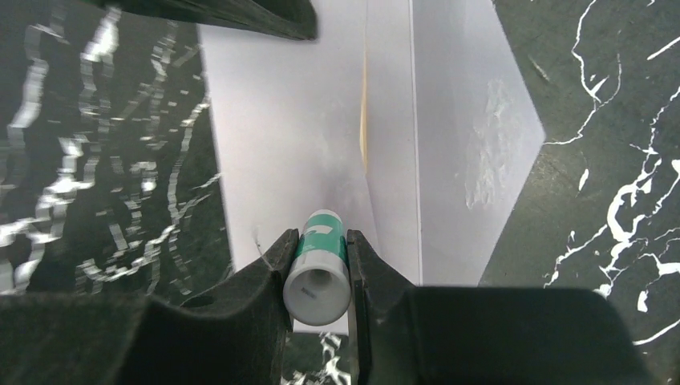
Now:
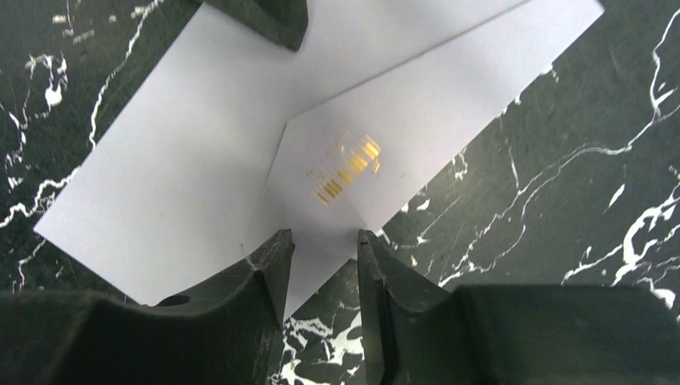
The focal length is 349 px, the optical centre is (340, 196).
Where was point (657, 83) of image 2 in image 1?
[586, 76]
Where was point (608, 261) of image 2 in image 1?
[597, 242]
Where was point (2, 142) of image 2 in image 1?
[125, 220]
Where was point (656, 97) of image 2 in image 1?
[590, 88]
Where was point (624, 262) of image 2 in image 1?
[616, 241]
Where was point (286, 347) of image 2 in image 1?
[325, 347]
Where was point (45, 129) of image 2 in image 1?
[145, 207]
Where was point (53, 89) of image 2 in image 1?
[147, 181]
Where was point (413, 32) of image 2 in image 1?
[361, 90]
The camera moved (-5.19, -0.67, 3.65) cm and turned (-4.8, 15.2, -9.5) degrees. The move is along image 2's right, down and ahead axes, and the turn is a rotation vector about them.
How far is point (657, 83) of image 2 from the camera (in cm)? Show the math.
In image 1: (586, 76)
Lens distortion: small
Without the rotation = (586, 76) rotated by (4.8, -15.2, 9.5) degrees = (487, 92)
Parallax in x = 487 - 657 = -170 px
Pixels from centre = 487 - 340 = 147 px
Depth = (focal length × move right - pixels from centre × move ahead) / parallax = (349 × (-5.19) - 147 × 3.65) / (-170) = (-1811.31 - 536.55) / (-170) = -2347.86 / (-170) = 13.8 cm
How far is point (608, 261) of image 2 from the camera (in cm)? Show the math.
In image 1: (597, 242)
Lens distortion: small
Without the rotation = (597, 242) rotated by (4.8, -15.2, 9.5) degrees = (467, 237)
Parallax in x = 467 - 608 = -141 px
Pixels from centre = 467 - 340 = 127 px
Depth = (focal length × move right - pixels from centre × move ahead) / parallax = (349 × (-5.19) - 127 × 3.65) / (-141) = (-1811.31 - 463.55) / (-141) = -2274.86 / (-141) = 16.1 cm
